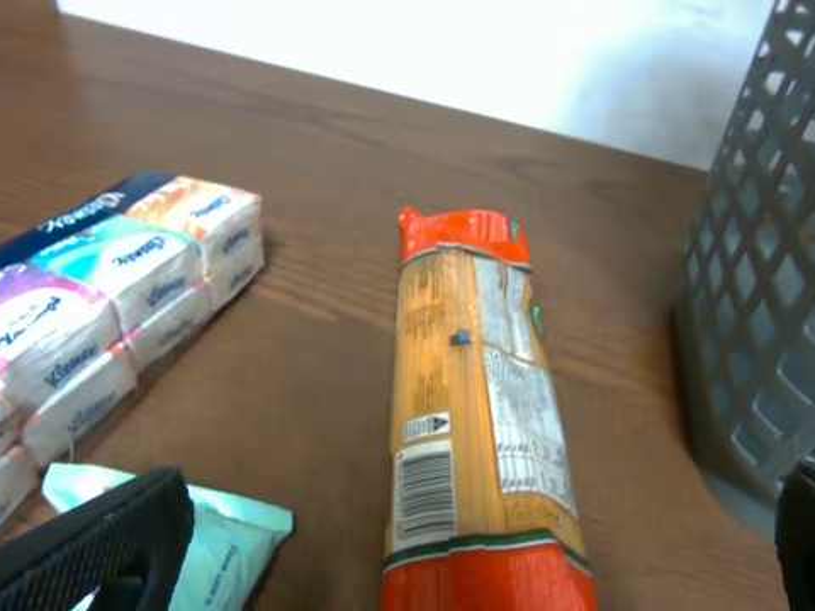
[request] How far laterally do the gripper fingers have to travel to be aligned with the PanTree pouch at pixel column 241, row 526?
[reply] Left by 7.9 centimeters.
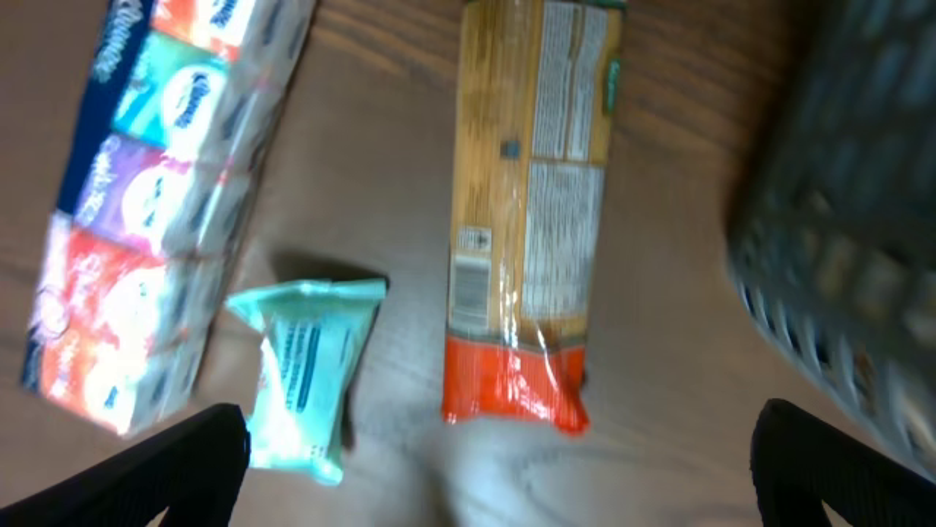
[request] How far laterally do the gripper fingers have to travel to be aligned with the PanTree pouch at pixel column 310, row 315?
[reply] Left by 9.0 centimeters.
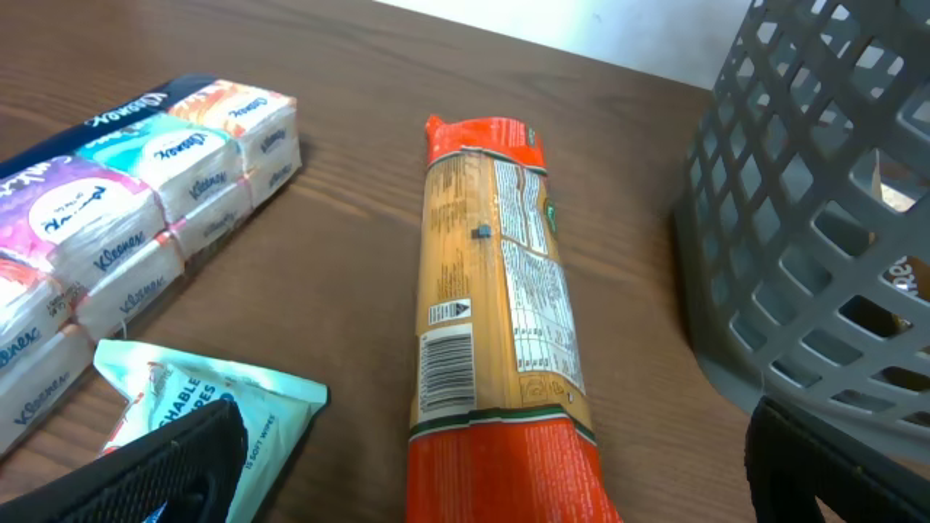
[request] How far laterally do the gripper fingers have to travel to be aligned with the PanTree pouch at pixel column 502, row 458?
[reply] Right by 1.4 centimeters.
